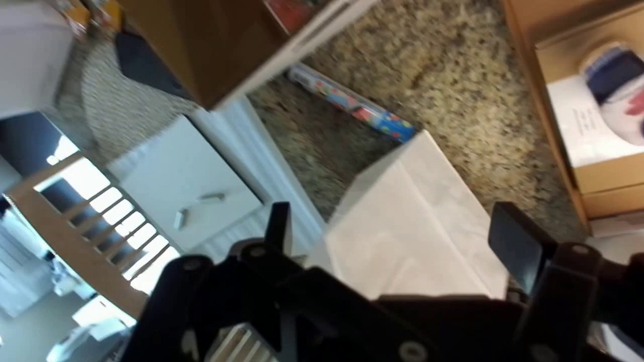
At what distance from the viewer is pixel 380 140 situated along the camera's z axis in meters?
0.642

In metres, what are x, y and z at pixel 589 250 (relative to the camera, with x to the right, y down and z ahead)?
(0.083, 0.022, 0.116)

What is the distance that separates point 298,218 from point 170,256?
2.068ft

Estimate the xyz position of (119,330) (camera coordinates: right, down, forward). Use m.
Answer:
(-1.477, 1.076, 2.665)

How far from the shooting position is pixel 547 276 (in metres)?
0.096

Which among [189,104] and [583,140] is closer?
[583,140]

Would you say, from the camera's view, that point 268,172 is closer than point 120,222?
Yes

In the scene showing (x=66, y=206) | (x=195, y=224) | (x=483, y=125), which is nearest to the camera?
(x=483, y=125)

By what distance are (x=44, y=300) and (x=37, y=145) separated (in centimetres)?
137.5

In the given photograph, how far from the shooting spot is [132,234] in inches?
40.75

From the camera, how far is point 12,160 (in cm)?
306.3

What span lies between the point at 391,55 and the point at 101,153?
0.627 metres

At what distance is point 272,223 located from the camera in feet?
0.450

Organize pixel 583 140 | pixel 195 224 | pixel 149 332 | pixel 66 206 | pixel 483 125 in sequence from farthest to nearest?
pixel 66 206, pixel 195 224, pixel 483 125, pixel 583 140, pixel 149 332

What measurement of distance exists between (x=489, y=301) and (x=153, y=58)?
24.08 inches

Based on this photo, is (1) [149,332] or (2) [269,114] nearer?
(1) [149,332]

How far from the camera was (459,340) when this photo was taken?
0.083m

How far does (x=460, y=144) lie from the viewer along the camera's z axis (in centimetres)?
59.4

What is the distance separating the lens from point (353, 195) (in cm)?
55.3

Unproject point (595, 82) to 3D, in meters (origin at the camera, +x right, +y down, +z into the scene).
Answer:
(0.293, -0.108, 0.399)

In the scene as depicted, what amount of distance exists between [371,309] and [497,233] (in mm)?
96

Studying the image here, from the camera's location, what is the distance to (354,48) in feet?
1.896

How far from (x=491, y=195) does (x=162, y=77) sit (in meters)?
0.572
